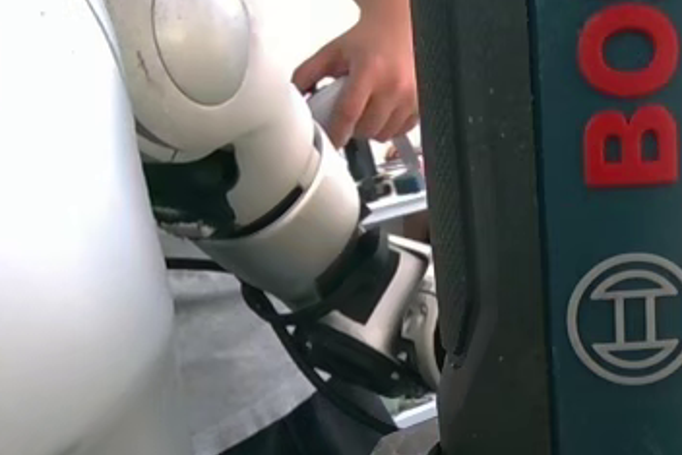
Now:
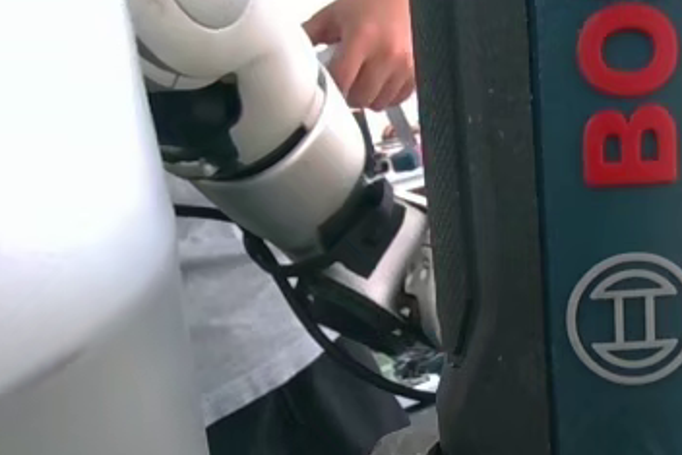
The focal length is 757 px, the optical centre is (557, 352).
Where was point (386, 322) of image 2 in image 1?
[383, 366]
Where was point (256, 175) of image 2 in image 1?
[254, 233]
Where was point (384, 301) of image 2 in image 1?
[381, 345]
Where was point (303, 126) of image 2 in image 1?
[299, 186]
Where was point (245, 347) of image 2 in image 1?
[248, 379]
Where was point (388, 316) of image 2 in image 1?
[385, 360]
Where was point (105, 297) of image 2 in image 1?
[105, 382]
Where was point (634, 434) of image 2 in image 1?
moved
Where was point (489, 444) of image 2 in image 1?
on the gripper
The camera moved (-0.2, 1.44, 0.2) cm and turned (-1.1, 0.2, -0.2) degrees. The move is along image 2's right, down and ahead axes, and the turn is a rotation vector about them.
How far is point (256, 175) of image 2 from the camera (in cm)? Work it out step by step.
Same point in image 1: (254, 233)
Lens distortion: small
Corrected for the turn = (254, 233) rotated by (1.1, -0.2, 0.2) degrees = (250, 217)
Shift in y = 217 - 175 = 42 px
Pixels from centre = 217 - 352 = -135 px
Depth = (focal length × move down - pixels from centre × move ahead) / shift = (757 × 1.44 - (-135) × 0.2) / 42 = (1090.08 - (-27)) / 42 = 1117.08 / 42 = 26.6 cm
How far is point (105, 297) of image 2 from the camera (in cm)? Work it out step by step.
Same point in image 1: (105, 382)
Lens distortion: small
Corrected for the turn = (105, 382) rotated by (1.1, -0.2, 0.2) degrees = (102, 366)
Shift in y = 366 - 297 = 69 px
Pixels from centre = 366 - 352 = 14 px
Depth = (focal length × move down - pixels from centre × move ahead) / shift = (757 × 1.44 - 14 × 0.2) / 69 = (1090.08 - 2.8) / 69 = 1087.28 / 69 = 15.8 cm
